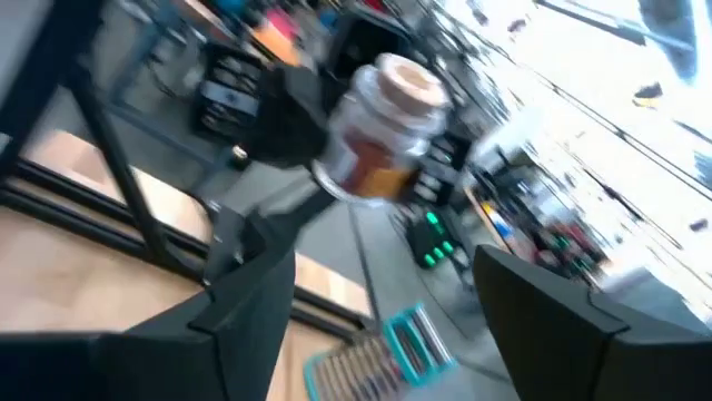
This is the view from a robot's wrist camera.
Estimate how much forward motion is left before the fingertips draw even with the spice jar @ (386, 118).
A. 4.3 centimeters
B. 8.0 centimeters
A
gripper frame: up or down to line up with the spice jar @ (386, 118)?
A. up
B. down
A
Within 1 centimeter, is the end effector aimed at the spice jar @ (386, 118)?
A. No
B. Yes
A
